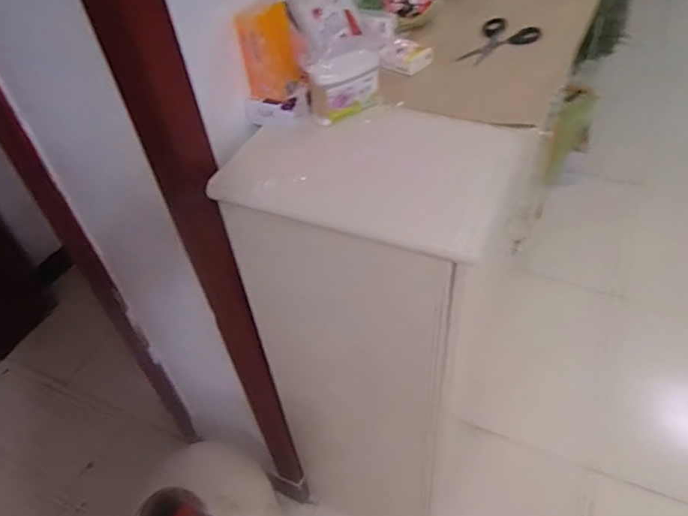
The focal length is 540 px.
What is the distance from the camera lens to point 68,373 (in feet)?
5.66

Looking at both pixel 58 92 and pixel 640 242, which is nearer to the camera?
pixel 58 92

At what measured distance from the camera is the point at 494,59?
805mm

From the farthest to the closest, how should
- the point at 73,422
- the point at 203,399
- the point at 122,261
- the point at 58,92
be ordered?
1. the point at 73,422
2. the point at 203,399
3. the point at 122,261
4. the point at 58,92

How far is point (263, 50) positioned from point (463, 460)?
113.1cm

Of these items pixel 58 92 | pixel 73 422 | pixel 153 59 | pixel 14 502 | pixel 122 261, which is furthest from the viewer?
pixel 73 422

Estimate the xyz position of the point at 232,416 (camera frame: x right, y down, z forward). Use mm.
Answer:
(-285, 402, 1368)

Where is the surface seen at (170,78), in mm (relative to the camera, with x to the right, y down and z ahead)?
(-194, -200, 593)

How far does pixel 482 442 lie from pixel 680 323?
3.179 feet

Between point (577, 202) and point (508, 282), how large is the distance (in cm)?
69.8

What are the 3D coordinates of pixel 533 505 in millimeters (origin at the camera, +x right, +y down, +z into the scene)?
(456, 594, 1312)

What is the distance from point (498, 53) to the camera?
2.682 ft

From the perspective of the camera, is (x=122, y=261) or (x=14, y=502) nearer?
(x=122, y=261)

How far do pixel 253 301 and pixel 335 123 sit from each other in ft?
0.98

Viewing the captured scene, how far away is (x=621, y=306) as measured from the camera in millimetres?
1790

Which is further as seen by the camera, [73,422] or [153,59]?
[73,422]

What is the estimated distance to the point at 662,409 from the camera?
1.63 m

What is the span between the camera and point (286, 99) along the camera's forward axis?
69.2cm

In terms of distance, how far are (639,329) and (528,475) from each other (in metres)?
0.73

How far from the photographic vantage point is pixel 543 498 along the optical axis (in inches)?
51.80

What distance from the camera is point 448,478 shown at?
4.522 ft

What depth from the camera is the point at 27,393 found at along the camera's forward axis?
1684 millimetres

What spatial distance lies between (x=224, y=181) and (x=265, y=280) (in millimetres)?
194
